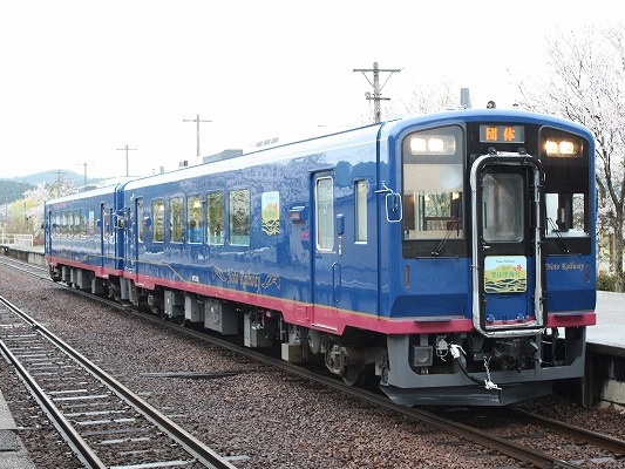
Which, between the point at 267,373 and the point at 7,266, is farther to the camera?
the point at 7,266

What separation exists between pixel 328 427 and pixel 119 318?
39.8 ft

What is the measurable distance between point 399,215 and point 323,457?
2.31 m

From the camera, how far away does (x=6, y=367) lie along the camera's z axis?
13412 mm

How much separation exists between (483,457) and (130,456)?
9.94ft

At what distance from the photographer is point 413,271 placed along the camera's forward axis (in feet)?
28.9

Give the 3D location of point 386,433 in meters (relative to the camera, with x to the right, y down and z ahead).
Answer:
(0.69, 1.86, 8.83)

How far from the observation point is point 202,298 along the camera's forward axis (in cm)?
1623

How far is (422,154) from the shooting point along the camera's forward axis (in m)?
8.90

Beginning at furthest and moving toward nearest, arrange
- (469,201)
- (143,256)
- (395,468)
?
(143,256)
(469,201)
(395,468)

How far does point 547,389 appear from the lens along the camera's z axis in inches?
372

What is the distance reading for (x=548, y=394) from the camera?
31.2ft

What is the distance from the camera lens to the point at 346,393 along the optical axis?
1069 cm

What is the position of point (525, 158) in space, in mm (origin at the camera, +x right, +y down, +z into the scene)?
(2048, -726, 9040)

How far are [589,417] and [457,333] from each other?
172cm

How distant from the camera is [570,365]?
939cm

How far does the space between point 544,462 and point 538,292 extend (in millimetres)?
2095

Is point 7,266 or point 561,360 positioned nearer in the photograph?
point 561,360

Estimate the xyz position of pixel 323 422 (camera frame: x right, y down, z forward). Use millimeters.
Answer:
(105, 1867, 9375)

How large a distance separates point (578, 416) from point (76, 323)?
12771mm

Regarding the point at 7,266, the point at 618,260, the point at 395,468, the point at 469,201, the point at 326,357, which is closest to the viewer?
the point at 395,468

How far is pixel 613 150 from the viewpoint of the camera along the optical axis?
26.1 m

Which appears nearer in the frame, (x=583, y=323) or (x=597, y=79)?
(x=583, y=323)
